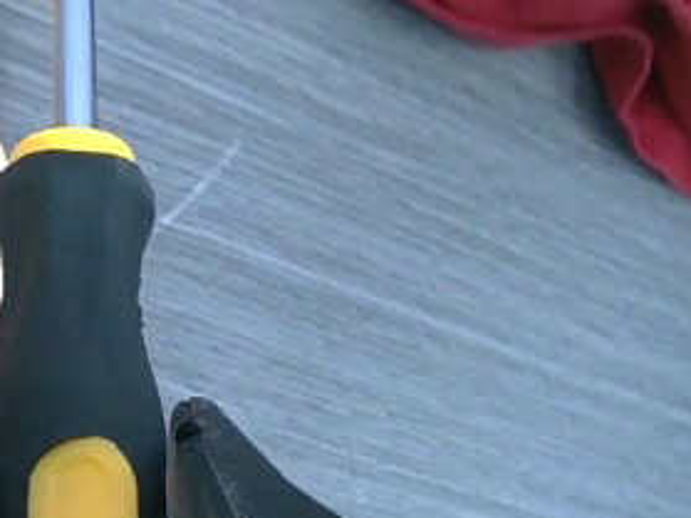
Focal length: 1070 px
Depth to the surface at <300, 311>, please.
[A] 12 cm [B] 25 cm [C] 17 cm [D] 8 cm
B
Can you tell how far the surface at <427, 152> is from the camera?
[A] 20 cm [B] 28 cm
B
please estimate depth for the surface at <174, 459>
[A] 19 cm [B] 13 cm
B
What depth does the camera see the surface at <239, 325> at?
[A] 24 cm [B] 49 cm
A
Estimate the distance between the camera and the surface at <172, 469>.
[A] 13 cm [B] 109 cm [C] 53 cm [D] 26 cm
A
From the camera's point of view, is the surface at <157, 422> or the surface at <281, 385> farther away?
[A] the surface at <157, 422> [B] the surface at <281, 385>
B
